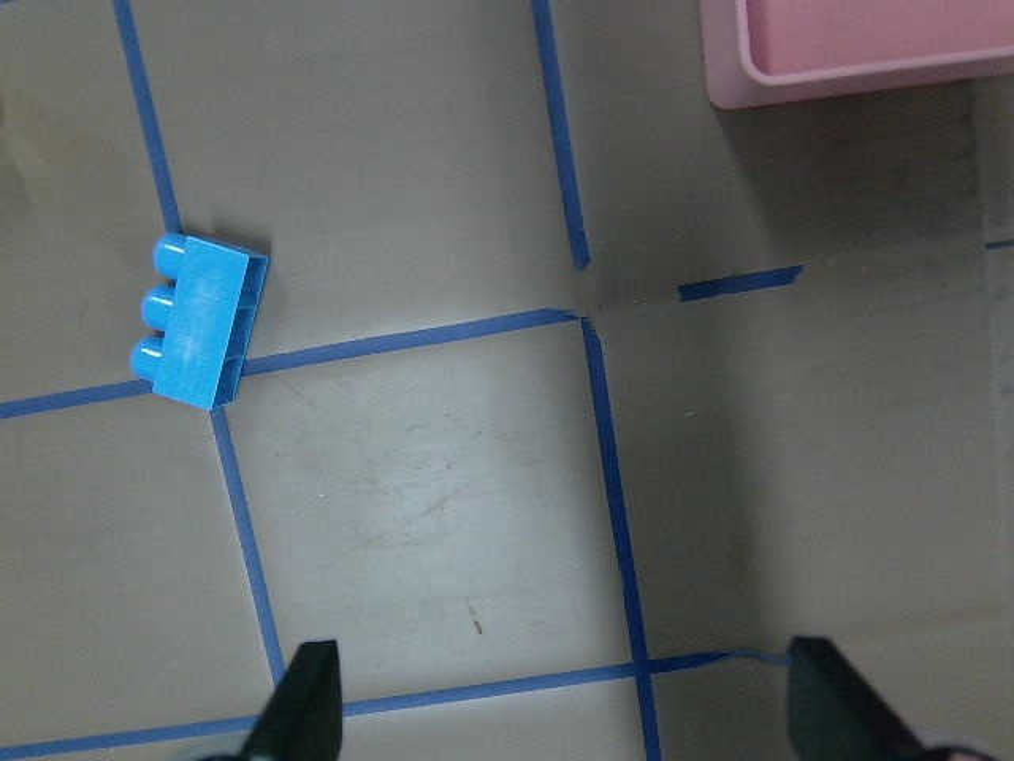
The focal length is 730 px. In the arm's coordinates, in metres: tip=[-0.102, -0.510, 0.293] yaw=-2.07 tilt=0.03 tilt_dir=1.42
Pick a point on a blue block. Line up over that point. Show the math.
Blue block: at (206, 313)
Spot straight below the gripper: (546, 417)
Error right in the picture ≈ -0.194 m
Error up in the picture ≈ 0.069 m
Picture right, in the arm's axes = (cos(yaw), sin(yaw)) = (cos(-2.07), sin(-2.07)) = (-0.479, -0.878)
Picture up, in the arm's axes = (-sin(yaw), cos(yaw)) = (0.878, -0.479)
Move = error right · picture right + error up · picture up = -0.194 · (-0.479, -0.878) + 0.069 · (0.878, -0.479) = (0.154, 0.137) m
New position = tip + move = (-0.102, -0.510) + (0.154, 0.137) = (0.052, -0.373) m
Distance to move = √(0.154² + 0.137²) = 0.206 m
Lined up before the move (within 0.02 m)? 0.206 ≥ 0.02, so no
